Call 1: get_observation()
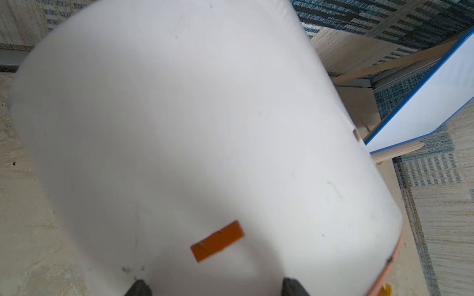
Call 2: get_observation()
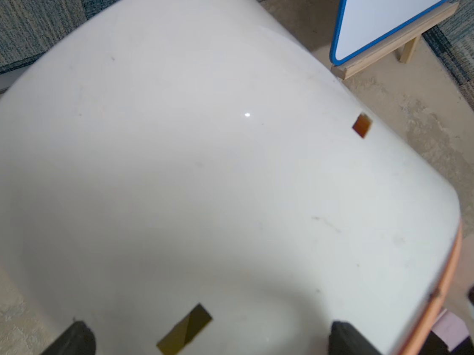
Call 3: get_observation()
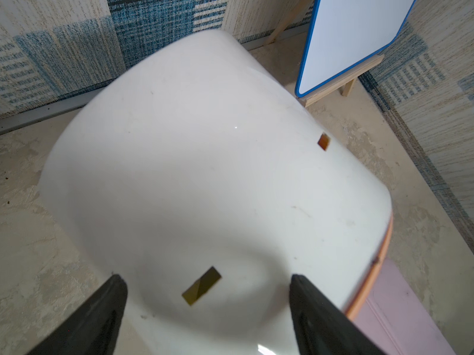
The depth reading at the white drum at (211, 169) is 10.9 cm.
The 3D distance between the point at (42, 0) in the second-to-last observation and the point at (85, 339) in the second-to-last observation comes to 36.4 cm.
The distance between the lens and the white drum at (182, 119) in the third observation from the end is 9.8 cm.
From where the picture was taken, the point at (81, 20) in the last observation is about 24.5 cm away.
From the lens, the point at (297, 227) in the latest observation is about 10.8 cm away.
